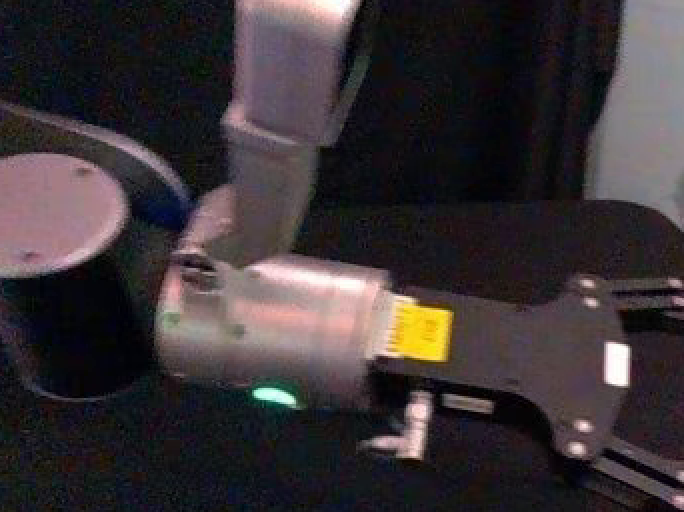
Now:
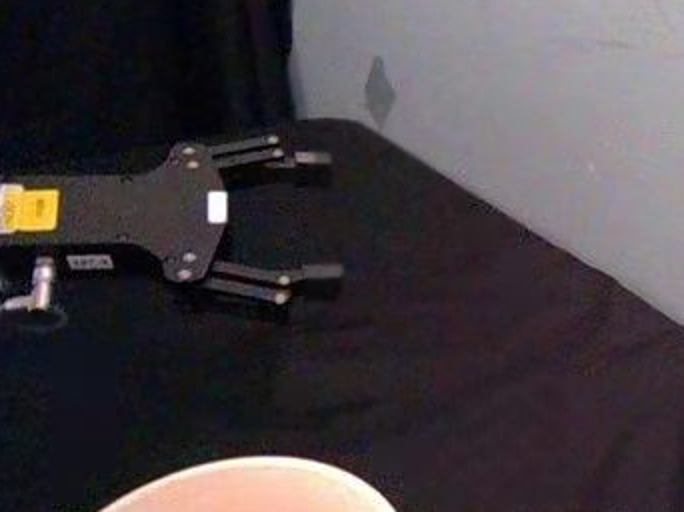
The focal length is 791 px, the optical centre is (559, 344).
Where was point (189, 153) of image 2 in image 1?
[588, 286]
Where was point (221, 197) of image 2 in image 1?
[621, 351]
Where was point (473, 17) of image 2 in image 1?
out of view
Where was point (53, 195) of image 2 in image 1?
[445, 316]
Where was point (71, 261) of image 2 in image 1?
[446, 398]
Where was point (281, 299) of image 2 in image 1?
[680, 502]
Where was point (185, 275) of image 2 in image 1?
[577, 449]
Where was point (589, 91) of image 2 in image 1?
out of view
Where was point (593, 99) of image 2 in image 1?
out of view
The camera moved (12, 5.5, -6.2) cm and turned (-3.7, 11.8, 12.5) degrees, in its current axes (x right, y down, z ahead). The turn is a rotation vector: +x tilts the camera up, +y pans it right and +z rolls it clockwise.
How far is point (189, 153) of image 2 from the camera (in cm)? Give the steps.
In image 1: (588, 286)
Lens distortion: small
Corrected for the turn = (588, 286) rotated by (3.7, -11.8, -12.5) degrees = (405, 246)
Disparity in x = 405 - 189 = 216 px
Pixels from centre = 405 - 559 = -154 px
Depth = (focal length · move right - pixels from centre · move ahead) / disparity = (791 · 12 - (-154) · (-6.2)) / 216 = (9492 - 954.8) / 216 = 8537.2 / 216 = 39.5 cm
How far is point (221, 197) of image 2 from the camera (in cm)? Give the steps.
In image 1: (621, 351)
Lens distortion: small
Corrected for the turn = (621, 351) rotated by (3.7, -11.8, -12.5) degrees = (453, 304)
Disparity in x = 453 - 221 = 232 px
Pixels from centre = 453 - 559 = -106 px
Depth = (focal length · move right - pixels from centre · move ahead) / disparity = (791 · 12 - (-106) · (-6.2)) / 232 = (9492 - 657.2) / 232 = 8834.8 / 232 = 38.1 cm
